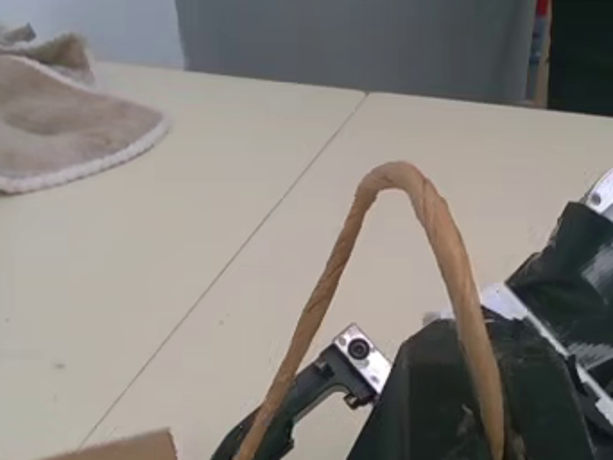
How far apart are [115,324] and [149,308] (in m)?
0.021

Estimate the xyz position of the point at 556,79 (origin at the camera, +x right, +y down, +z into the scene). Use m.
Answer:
(0.338, -0.205, 0.941)

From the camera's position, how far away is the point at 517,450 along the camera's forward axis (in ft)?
0.196

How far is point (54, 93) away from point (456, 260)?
630mm

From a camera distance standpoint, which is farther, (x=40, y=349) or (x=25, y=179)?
(x=25, y=179)

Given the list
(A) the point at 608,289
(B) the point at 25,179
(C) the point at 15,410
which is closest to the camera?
(A) the point at 608,289

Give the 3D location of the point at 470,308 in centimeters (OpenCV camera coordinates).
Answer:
(1.6, 0.8, 6.9)

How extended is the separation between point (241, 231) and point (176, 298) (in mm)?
82

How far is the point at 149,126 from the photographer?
629mm

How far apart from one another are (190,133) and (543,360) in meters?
0.589

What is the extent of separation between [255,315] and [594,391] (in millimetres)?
246

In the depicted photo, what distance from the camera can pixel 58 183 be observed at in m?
0.565

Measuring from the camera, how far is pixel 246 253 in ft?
1.536

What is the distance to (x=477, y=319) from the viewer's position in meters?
0.069

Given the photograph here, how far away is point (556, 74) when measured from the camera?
937 millimetres

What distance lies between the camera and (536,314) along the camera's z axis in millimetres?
201

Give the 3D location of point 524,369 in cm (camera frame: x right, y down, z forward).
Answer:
(2.2, 1.4, 6.9)

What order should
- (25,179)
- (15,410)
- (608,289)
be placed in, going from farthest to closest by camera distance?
(25,179) → (15,410) → (608,289)

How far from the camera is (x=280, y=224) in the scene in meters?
0.499

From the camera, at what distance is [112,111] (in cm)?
64.2

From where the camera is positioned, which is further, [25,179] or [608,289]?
[25,179]
